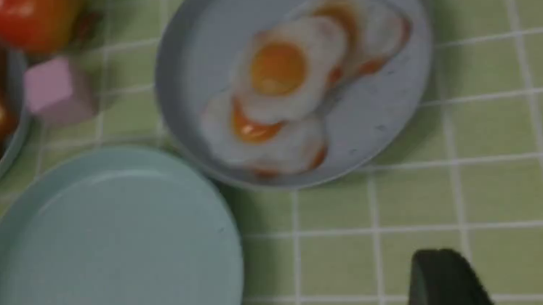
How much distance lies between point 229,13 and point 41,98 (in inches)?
5.72

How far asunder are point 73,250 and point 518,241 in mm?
278

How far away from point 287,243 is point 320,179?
1.75 inches

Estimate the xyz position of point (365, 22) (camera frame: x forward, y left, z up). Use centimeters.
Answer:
(43.1, -6.1, 8.5)

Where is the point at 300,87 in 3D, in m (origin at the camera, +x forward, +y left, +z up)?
(0.417, -0.018, 0.041)

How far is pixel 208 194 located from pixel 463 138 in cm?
15.7

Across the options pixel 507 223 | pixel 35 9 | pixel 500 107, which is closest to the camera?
pixel 507 223

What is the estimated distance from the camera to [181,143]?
42.9 cm

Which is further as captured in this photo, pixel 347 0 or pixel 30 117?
pixel 30 117

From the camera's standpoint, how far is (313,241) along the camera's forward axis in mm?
397

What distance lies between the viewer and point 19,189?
47.4cm

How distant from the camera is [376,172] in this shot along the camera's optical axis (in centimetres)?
40.2

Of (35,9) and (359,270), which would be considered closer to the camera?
(359,270)

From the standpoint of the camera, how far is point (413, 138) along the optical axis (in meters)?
0.40

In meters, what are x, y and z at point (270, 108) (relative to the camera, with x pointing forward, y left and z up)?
(0.417, 0.001, 0.028)

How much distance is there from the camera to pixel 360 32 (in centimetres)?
42.9

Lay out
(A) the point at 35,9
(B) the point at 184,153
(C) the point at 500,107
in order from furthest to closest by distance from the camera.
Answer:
1. (A) the point at 35,9
2. (B) the point at 184,153
3. (C) the point at 500,107

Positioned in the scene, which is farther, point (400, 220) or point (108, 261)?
point (108, 261)

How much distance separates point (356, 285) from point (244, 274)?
0.224ft

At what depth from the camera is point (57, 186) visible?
1.489 feet

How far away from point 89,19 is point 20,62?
0.224 ft

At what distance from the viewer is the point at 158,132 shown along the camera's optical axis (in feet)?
1.50

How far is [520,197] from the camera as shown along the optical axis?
37.2 centimetres
